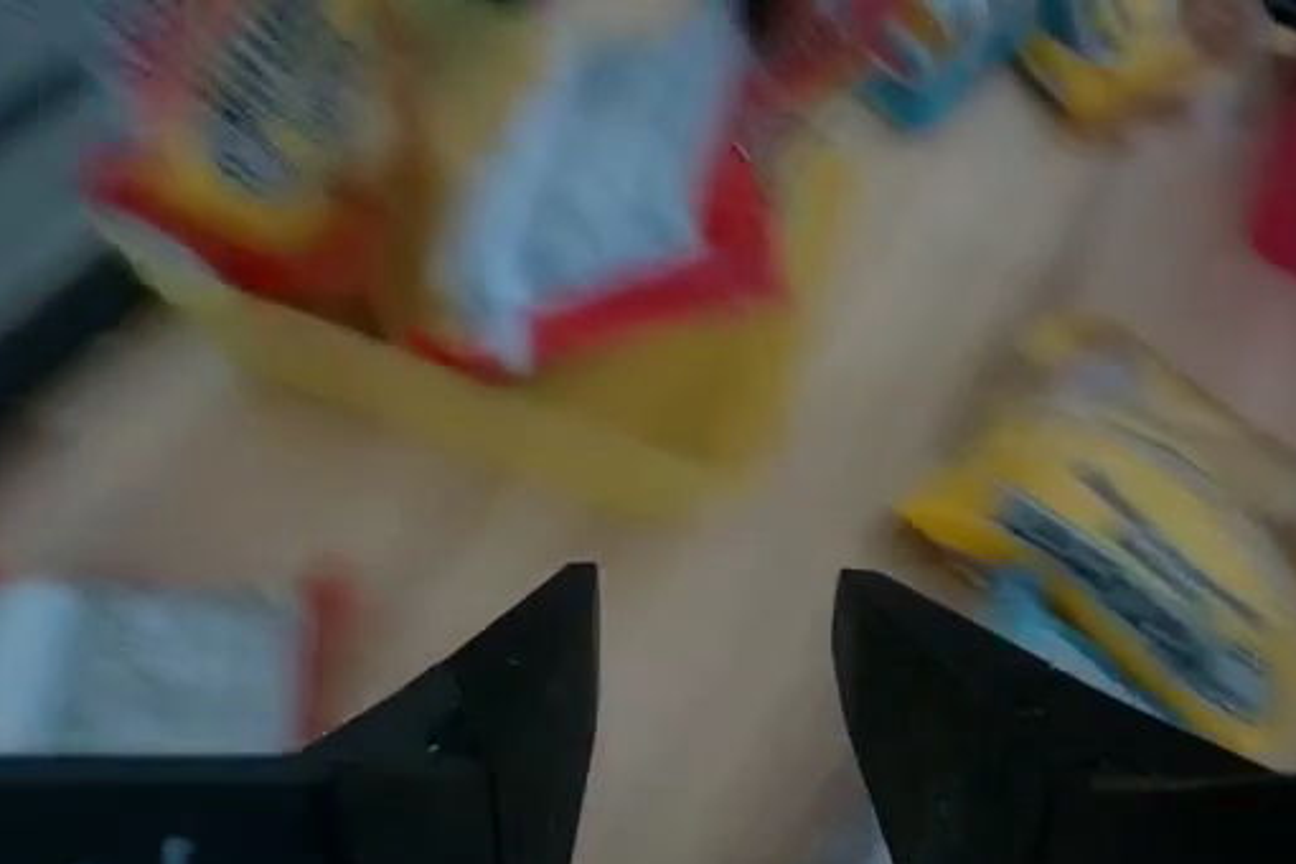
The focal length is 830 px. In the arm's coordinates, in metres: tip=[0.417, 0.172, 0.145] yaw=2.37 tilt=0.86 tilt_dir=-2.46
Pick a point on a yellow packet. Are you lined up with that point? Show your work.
Yellow packet: at (1182, 532)
Going straight down, the gripper lands at: (623, 773)
Error right in the picture ≈ 0.168 m
Error up in the picture ≈ 0.067 m
Picture right, in the arm's axes = (cos(yaw), sin(yaw)) = (cos(2.37), sin(2.37)) = (-0.717, 0.697)
Picture up, in the arm's axes = (-sin(yaw), cos(yaw)) = (-0.697, -0.717)
Move = error right * picture right + error up * picture up = 0.168 * (-0.717, 0.697) + 0.067 * (-0.697, -0.717) = (-0.167, 0.069) m
Goal = tip + move = (0.417, 0.172) + (-0.167, 0.069) = (0.250, 0.241) m
Length of the move = sqrt((-0.167)^2 + 0.069^2) = 0.181 m
Lined up (within 0.02 m)? 0.181 >= 0.02, so no
